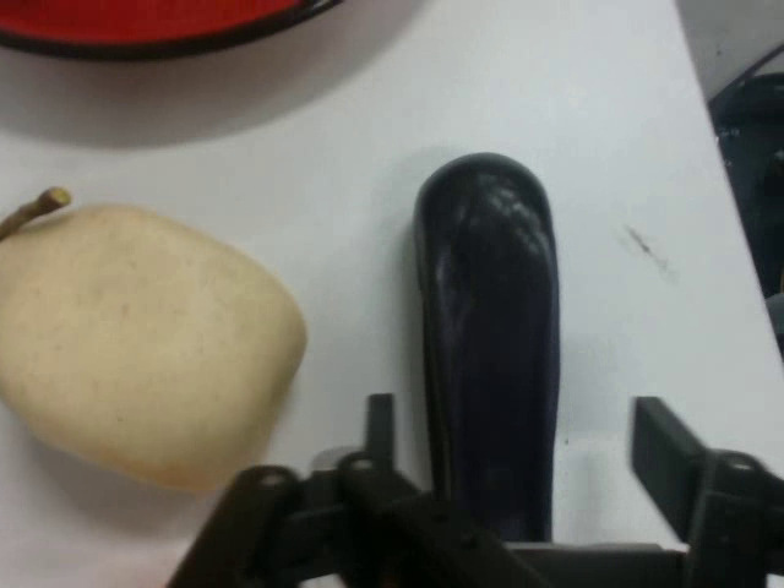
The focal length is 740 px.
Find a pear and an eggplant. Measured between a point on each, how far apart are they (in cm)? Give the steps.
Pear: pixel (141, 344), depth ≈ 17.9 cm
Eggplant: pixel (490, 355), depth ≈ 21.1 cm
Offset across the image ≈ 8.8 cm
Depth offset = 21.1 − 17.9 = 3.2 cm
Distance = √(offset across the image² + depth offset²) = √(8.8² + 3.2²) = 9.4 cm
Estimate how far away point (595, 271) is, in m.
0.238
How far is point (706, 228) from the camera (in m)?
0.240
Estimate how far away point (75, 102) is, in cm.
24.8
